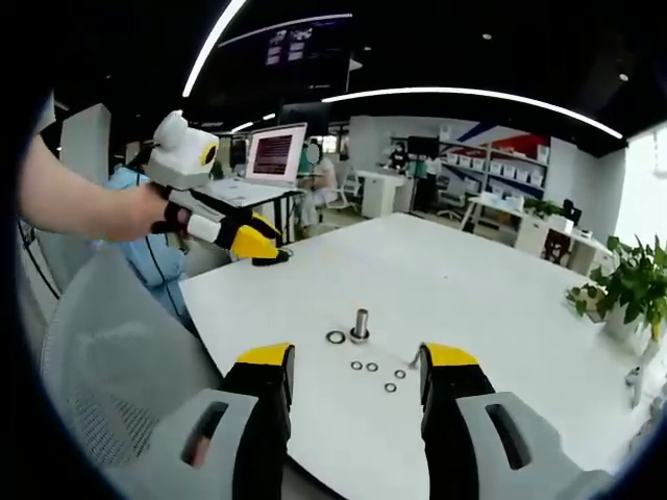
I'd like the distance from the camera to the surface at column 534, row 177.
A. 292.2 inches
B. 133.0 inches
B
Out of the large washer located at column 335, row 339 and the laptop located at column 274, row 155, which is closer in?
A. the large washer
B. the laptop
A
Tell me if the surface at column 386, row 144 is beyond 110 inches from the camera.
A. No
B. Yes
B
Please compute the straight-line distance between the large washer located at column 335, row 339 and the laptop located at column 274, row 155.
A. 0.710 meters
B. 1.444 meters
A
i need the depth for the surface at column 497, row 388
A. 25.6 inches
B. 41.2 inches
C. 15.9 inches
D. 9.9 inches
D
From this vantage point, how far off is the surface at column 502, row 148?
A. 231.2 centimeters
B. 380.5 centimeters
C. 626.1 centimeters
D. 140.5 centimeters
B
